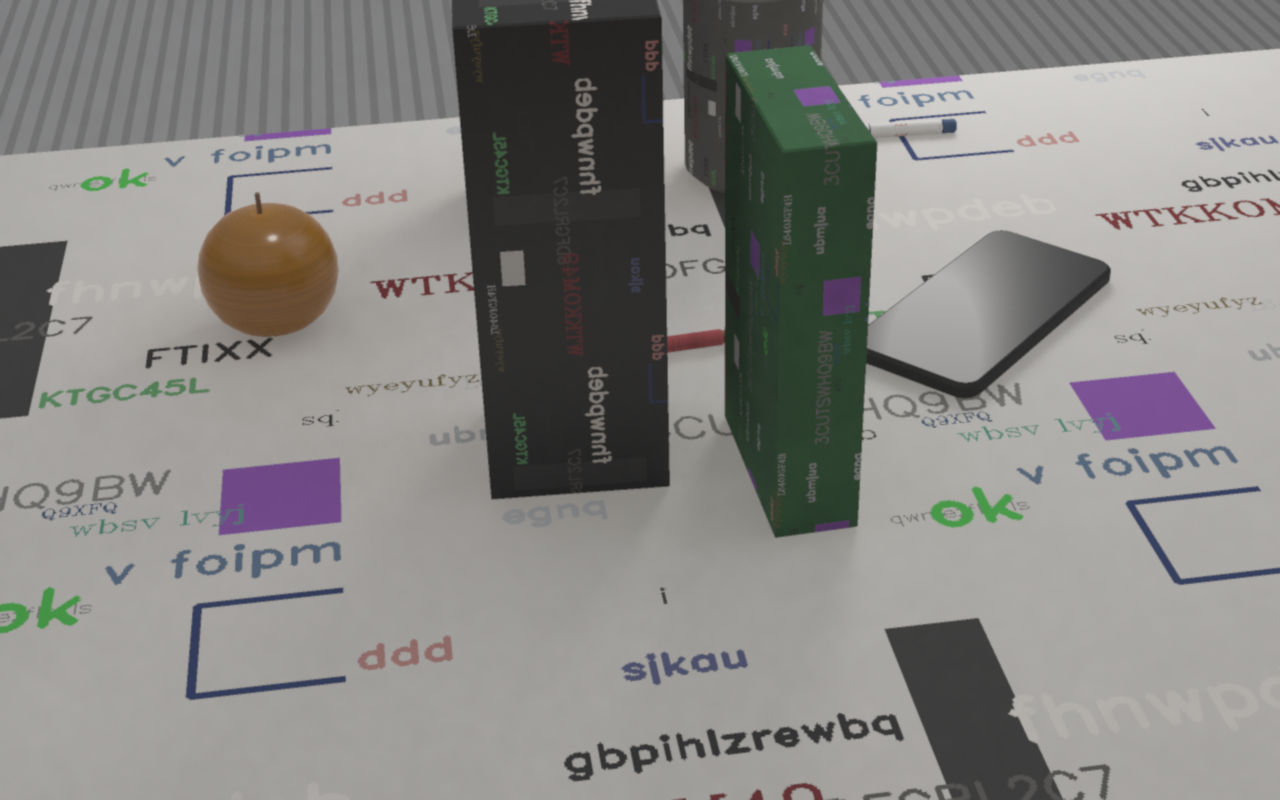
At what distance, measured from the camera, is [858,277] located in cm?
69.3

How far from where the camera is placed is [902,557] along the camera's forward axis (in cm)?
74.2

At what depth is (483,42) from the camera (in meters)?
0.669

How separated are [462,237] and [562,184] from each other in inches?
10.97

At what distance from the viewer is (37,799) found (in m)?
0.642

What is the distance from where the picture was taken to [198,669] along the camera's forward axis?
2.283ft

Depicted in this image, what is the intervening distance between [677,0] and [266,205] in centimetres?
260.6

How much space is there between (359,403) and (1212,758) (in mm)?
400

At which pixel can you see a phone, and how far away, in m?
(983, 312), 0.882 m

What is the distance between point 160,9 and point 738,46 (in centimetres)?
268.6

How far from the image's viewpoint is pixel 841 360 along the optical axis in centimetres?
71.2

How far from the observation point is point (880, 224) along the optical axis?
0.975 metres

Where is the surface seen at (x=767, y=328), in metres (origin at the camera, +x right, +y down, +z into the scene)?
(0.049, -0.028, 0.719)

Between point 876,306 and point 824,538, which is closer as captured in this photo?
point 824,538

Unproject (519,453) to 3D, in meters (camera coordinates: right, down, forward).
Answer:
(-0.050, 0.022, 0.768)

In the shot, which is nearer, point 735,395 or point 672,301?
point 735,395

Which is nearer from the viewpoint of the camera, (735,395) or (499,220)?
(499,220)

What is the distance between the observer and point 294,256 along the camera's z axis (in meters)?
0.860
